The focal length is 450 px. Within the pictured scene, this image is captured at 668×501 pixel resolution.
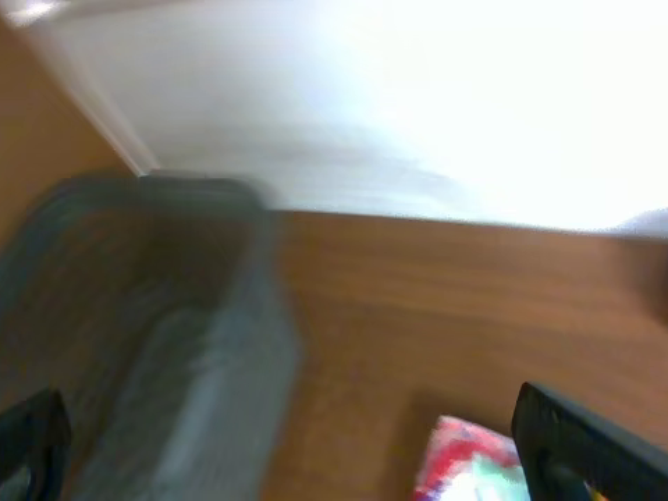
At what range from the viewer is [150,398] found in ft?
1.89

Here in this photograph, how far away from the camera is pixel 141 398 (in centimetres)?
57.9

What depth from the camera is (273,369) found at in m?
0.47

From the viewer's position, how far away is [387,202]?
2.278 ft

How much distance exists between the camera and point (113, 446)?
54.8cm

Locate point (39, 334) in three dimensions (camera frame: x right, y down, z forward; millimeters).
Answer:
(-327, 94, 472)

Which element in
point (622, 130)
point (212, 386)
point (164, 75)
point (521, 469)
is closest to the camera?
point (212, 386)

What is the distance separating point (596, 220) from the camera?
617 millimetres

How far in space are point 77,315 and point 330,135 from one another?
1.288 ft

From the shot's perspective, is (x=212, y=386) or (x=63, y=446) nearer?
(x=63, y=446)

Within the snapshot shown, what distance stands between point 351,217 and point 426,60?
294mm

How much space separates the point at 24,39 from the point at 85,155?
0.17 metres

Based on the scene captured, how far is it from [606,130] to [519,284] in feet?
0.68

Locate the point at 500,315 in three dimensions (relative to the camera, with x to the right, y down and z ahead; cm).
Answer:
(20.8, 8.2, 58.9)

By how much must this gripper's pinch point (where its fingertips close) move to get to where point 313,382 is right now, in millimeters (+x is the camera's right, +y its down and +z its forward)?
(-18, 136, 491)

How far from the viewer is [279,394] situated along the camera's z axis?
0.52m

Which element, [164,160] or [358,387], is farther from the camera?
[164,160]

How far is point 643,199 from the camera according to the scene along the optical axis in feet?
1.87

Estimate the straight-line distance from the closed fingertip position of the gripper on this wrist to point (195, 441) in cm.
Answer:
23.9

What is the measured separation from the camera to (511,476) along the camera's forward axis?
41.6 cm

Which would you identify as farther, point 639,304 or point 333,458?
point 639,304

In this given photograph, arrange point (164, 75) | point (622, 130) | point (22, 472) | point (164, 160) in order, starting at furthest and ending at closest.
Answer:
point (164, 160) → point (164, 75) → point (622, 130) → point (22, 472)

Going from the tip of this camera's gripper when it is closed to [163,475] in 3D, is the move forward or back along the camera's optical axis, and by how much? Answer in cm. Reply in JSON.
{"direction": "forward", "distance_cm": 18.5}

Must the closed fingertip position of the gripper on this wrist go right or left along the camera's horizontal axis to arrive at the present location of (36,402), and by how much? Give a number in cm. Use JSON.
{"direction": "left", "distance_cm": 4.7}

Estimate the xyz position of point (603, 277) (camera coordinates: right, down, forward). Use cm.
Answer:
(33.5, 3.4, 59.2)

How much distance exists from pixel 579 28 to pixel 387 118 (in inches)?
8.34

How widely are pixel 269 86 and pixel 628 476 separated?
0.57 metres
